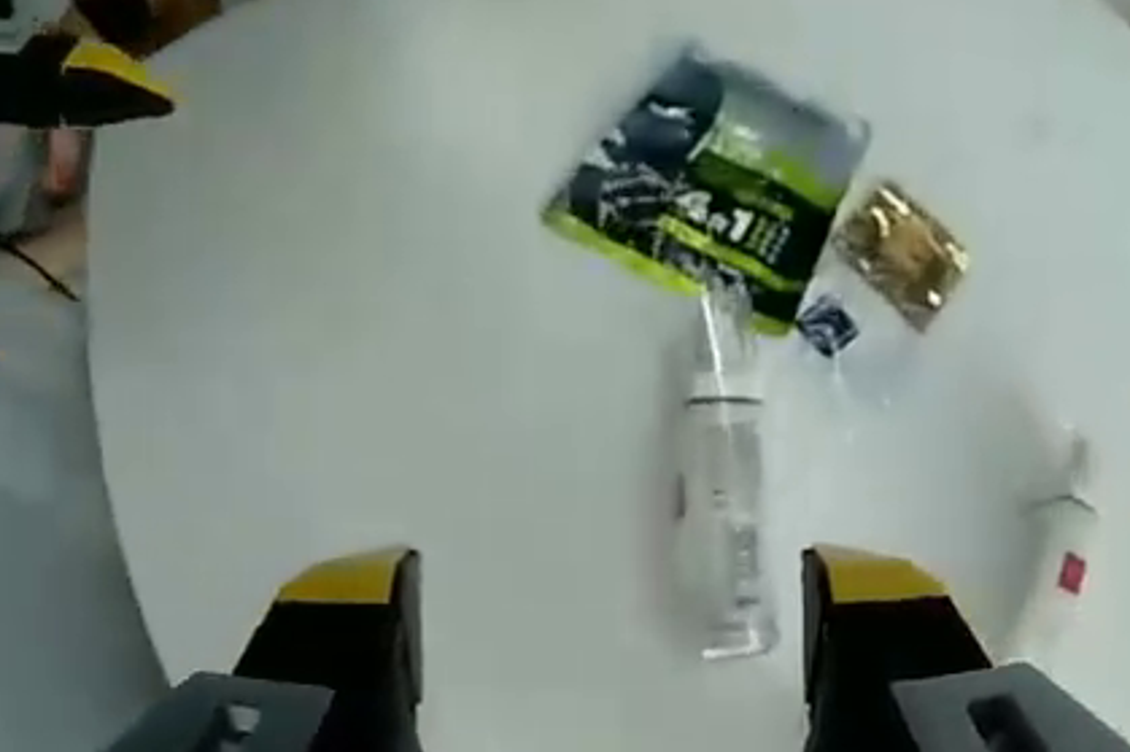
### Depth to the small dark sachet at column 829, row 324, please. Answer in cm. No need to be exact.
23 cm

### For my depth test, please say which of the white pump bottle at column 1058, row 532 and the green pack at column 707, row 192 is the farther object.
the green pack

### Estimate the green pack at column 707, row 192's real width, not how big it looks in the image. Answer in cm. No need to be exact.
12 cm

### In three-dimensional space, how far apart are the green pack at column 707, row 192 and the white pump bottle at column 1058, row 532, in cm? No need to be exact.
22 cm

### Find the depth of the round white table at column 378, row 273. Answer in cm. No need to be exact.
23 cm

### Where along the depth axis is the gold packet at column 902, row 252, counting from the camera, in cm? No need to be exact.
25 cm

